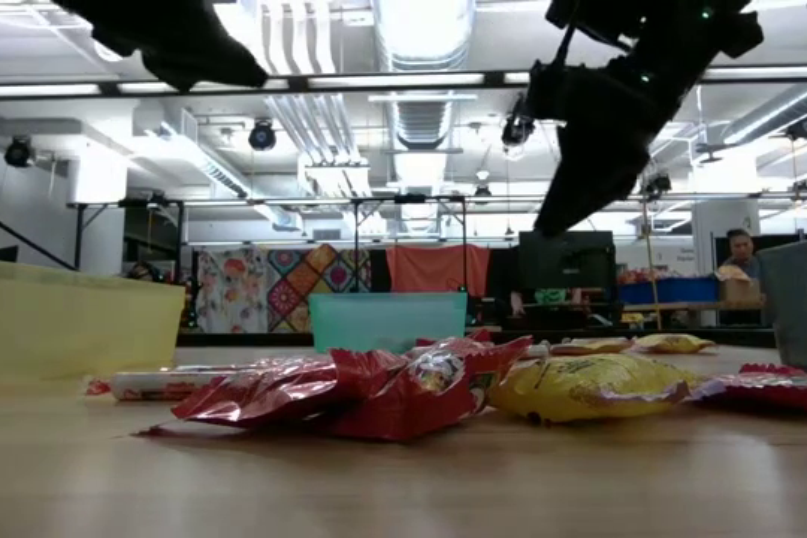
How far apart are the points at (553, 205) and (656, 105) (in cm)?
10.5
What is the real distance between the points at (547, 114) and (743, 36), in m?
0.15
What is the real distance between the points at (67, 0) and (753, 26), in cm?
46.2
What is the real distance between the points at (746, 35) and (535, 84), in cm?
15.4
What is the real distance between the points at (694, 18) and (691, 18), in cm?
0.2
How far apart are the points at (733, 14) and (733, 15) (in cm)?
0.1
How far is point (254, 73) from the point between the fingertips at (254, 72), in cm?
0.8
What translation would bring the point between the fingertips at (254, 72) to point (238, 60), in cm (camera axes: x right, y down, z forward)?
-0.6, -0.2, -1.4
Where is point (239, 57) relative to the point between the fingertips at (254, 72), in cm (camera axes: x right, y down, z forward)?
-0.5, -0.3, -1.4
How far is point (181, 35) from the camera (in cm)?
27.9
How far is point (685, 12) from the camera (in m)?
0.36
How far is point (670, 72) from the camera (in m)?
0.36
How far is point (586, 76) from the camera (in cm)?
31.8
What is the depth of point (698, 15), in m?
0.36
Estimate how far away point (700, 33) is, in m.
0.36
